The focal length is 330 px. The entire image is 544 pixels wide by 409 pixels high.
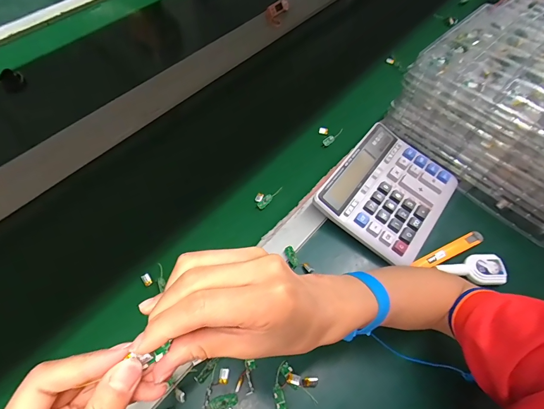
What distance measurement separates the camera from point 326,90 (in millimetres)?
1037

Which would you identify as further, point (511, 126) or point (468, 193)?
point (468, 193)

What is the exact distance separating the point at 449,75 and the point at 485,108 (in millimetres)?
65

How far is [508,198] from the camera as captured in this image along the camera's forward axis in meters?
0.460

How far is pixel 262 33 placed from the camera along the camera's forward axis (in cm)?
68.7

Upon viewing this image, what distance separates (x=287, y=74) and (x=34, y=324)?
1035 millimetres

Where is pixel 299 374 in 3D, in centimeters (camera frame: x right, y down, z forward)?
(3.2, 19.2, 37.0)

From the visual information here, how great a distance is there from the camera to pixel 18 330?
79.9 centimetres

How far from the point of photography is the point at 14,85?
23.52 inches

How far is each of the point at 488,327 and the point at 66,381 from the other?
12.32 inches

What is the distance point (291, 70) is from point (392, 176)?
2.521 feet

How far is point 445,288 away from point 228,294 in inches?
10.29

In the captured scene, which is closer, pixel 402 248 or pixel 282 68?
pixel 402 248

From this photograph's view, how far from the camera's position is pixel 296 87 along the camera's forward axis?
3.588ft

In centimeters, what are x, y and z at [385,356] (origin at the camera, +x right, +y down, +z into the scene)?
(13.0, 17.3, 37.2)

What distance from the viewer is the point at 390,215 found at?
17.98 inches

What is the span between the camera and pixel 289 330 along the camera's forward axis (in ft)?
0.627

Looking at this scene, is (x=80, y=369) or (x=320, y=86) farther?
(x=320, y=86)

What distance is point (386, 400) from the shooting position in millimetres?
360

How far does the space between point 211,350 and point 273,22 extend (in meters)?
0.710

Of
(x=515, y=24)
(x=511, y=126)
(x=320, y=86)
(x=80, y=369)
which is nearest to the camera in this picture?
(x=80, y=369)

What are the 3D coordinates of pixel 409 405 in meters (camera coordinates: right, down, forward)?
(0.149, 0.219, 0.355)

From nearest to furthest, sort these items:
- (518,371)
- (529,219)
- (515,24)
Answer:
(518,371), (529,219), (515,24)
